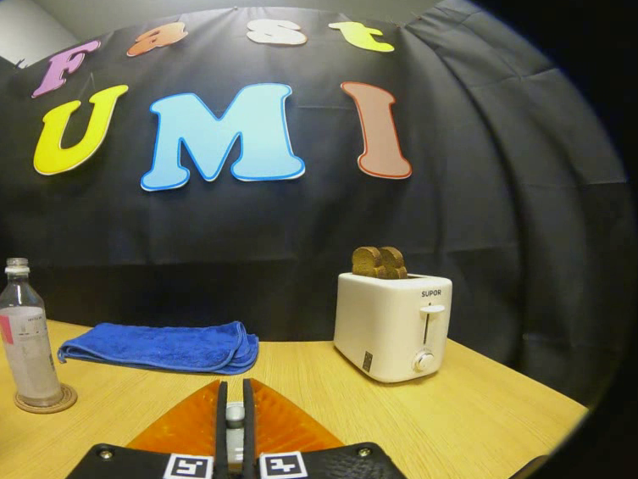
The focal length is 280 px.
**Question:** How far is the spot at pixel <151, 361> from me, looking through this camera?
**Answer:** Approximately 0.324 m.

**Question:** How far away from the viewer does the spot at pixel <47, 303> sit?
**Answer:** 0.400 m, roughly.

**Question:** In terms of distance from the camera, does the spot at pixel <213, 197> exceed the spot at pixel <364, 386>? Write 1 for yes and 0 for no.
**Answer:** 1

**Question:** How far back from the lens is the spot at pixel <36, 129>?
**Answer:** Depth: 0.392 m.

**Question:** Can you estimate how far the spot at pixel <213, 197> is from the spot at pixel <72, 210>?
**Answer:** Around 0.361 m.

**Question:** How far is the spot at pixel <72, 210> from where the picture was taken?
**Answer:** Looks like 0.434 m.

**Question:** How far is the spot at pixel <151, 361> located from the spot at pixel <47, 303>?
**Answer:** It comes to 0.421 m.

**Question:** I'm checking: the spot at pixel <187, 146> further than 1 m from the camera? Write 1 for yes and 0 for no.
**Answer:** 0

